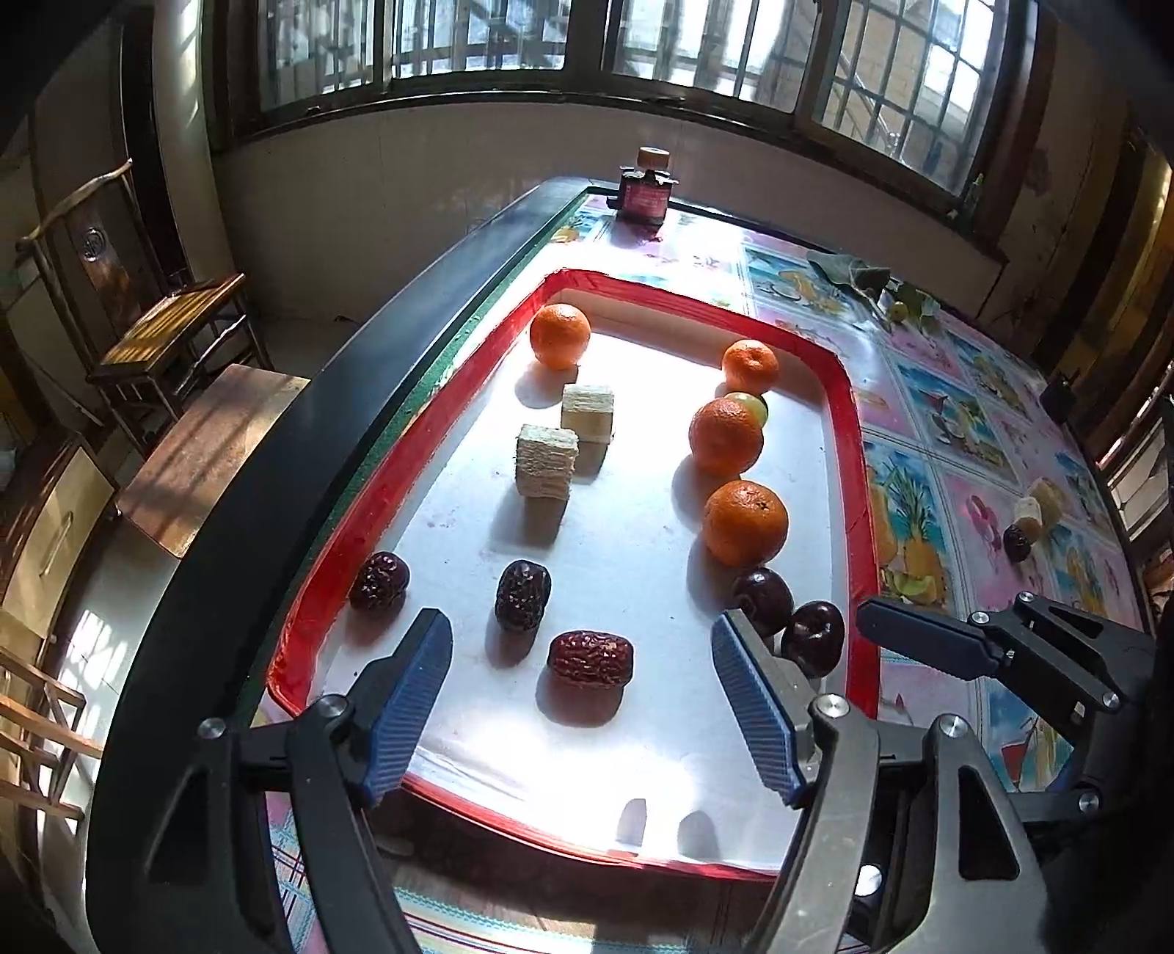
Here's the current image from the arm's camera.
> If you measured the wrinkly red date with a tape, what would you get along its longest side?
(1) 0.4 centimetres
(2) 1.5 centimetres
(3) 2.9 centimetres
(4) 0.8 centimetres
(3) 2.9 centimetres
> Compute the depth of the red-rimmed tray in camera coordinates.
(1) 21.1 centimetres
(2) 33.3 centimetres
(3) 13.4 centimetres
(3) 13.4 centimetres
